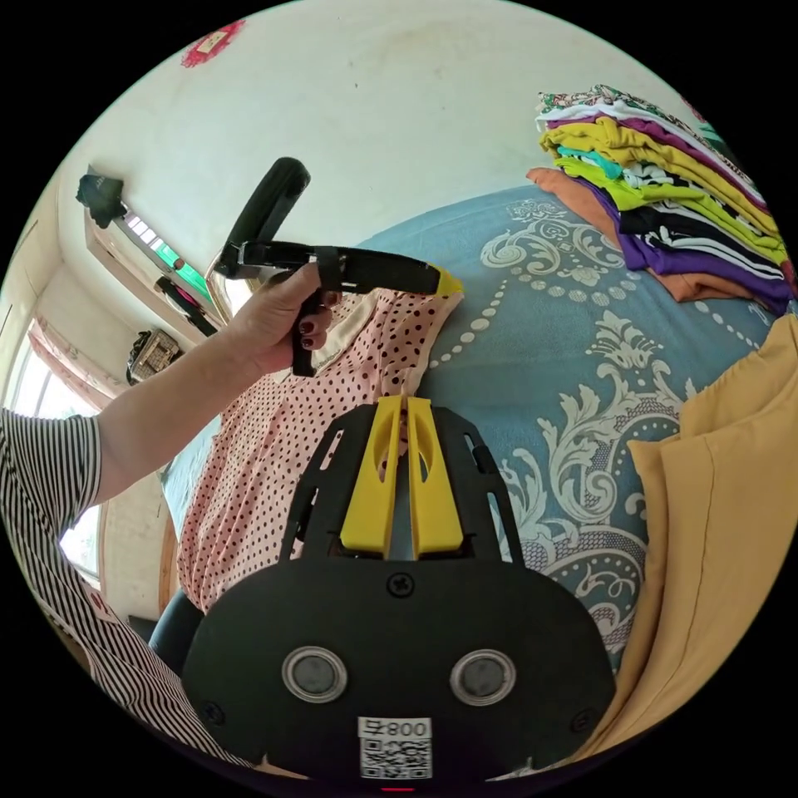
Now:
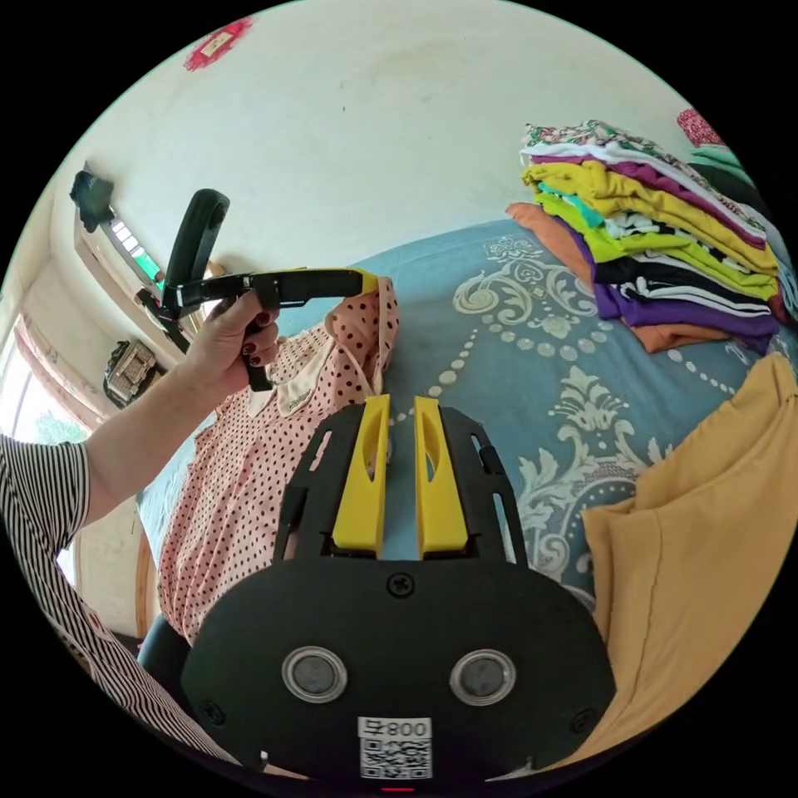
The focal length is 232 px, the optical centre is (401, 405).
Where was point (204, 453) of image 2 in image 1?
[229, 423]
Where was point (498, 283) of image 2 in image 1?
[524, 239]
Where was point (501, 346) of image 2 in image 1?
[532, 293]
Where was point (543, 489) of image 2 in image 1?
[586, 424]
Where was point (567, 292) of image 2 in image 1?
[594, 246]
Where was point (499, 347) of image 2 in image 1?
[531, 294]
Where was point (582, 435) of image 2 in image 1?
[620, 373]
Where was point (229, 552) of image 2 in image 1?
[252, 515]
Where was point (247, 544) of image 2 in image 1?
[271, 504]
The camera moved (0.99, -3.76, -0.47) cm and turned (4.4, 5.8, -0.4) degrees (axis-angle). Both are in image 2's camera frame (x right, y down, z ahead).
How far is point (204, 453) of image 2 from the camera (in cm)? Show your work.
Match in image 1: (229, 423)
Lens distortion: too large to triangulate
Depth by eye: about 41.4 cm
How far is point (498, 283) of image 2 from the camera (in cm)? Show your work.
Match in image 1: (524, 239)
Lens distortion: too large to triangulate
Depth by eye: about 30.3 cm
